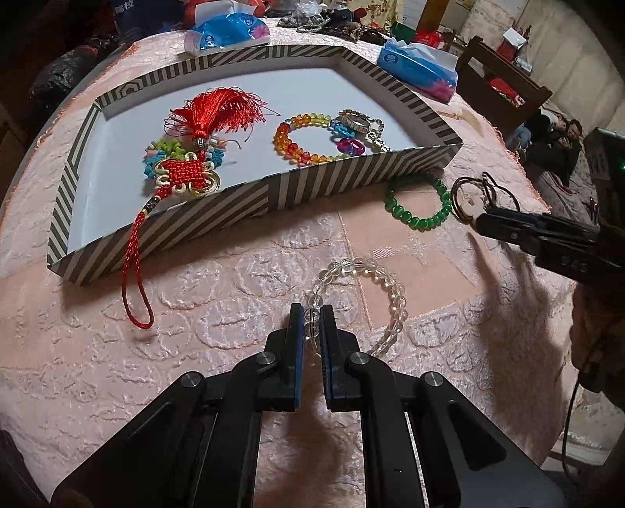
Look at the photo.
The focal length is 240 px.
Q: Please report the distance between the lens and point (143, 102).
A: Estimated at 19.0 cm.
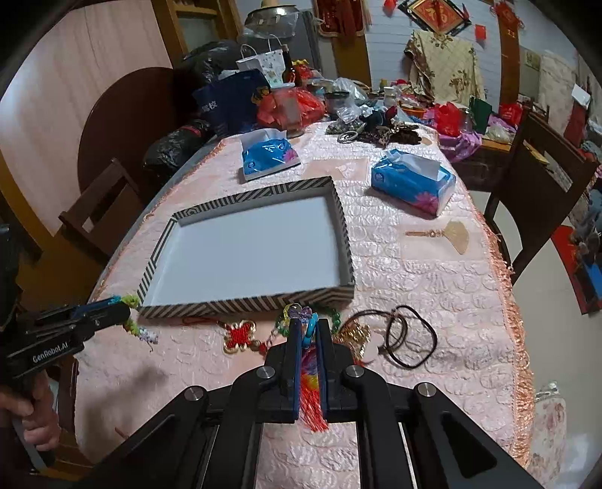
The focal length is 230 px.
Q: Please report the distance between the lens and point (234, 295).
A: Estimated at 30.8 cm.
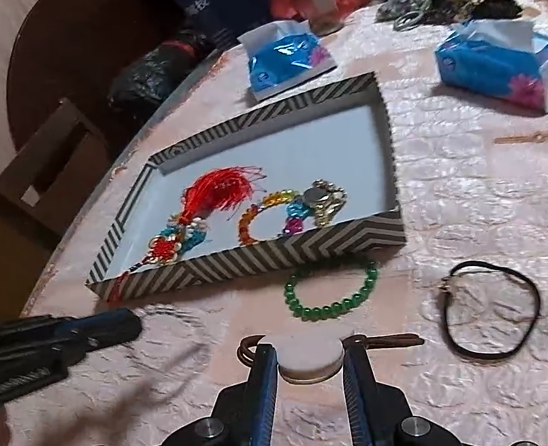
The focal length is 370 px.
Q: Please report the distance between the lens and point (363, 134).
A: Estimated at 36.8 cm.
